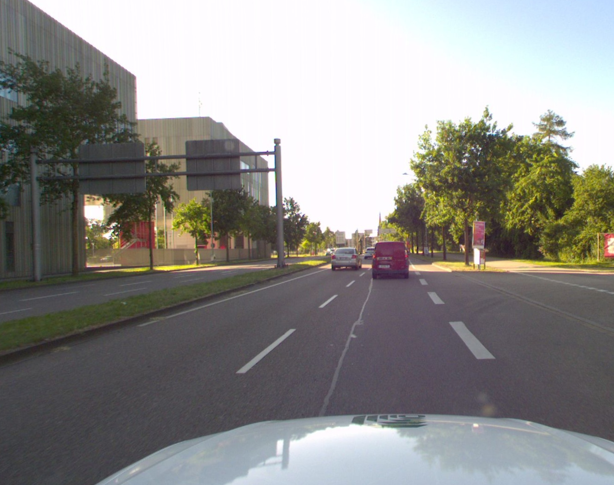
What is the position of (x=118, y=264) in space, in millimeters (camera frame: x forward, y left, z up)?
(50470, 18895, -2217)

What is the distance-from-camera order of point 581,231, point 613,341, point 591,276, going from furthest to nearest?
point 581,231, point 591,276, point 613,341

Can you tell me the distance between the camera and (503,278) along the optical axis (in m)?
18.2

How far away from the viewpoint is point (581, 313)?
8955 mm

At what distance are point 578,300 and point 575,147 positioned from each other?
3745cm

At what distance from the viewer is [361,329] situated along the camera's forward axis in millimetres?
8276

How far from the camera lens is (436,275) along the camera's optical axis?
2205 centimetres

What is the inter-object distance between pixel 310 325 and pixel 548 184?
3406cm

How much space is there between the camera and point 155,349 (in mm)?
7315

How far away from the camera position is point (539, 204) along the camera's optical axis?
38057mm

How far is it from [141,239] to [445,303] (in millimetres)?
76686

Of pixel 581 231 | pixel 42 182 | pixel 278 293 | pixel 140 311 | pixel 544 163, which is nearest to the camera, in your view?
pixel 140 311

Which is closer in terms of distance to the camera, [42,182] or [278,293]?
[278,293]

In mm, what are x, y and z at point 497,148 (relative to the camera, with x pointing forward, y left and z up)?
(26851, -12118, 5916)

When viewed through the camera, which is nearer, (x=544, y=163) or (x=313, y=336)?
(x=313, y=336)

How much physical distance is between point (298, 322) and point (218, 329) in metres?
1.52

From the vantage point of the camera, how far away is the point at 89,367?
6509 mm

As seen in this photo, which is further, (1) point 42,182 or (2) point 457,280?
(1) point 42,182

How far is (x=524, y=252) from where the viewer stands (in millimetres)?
37410

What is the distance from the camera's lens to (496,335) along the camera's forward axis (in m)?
7.08

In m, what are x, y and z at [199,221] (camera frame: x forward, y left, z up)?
(53.91, 11.66, 2.37)

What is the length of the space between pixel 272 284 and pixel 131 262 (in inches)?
1497

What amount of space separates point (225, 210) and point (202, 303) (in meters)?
46.3
